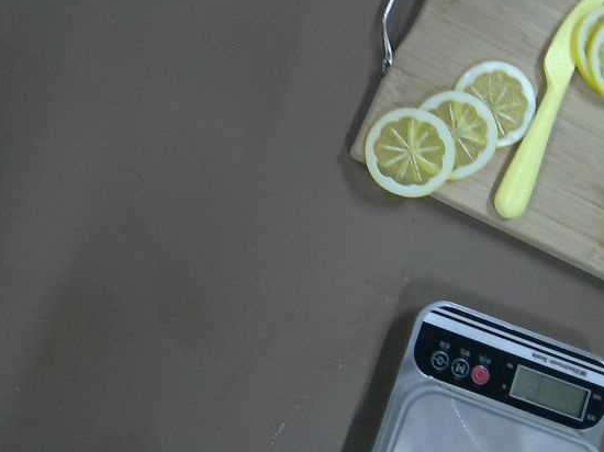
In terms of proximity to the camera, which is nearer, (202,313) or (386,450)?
(386,450)

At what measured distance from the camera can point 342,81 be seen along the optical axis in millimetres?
361

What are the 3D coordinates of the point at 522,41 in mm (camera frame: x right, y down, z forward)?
(155, -130, 360)

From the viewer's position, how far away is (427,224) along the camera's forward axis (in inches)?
14.42

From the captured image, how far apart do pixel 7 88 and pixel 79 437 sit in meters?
0.241

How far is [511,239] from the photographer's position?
0.373m

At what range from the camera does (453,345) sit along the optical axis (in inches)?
13.53

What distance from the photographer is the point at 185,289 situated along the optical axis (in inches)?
13.77

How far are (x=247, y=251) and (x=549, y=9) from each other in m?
0.274

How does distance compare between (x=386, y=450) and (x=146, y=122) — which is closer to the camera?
(x=386, y=450)

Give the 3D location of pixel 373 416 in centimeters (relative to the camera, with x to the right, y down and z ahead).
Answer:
(5.0, 13.3, 36.0)

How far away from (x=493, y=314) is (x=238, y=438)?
199 millimetres

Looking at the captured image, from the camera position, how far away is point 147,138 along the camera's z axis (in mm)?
349

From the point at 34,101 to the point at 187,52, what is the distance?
0.109 m

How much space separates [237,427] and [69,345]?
0.416 ft

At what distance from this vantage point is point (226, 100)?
35.4cm

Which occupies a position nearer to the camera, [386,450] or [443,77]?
[386,450]

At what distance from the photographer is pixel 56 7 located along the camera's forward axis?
1.130 ft

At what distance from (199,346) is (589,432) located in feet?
0.893

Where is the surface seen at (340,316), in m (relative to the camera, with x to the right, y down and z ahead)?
(0.027, 0.063, 0.359)

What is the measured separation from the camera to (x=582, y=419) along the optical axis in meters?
0.351
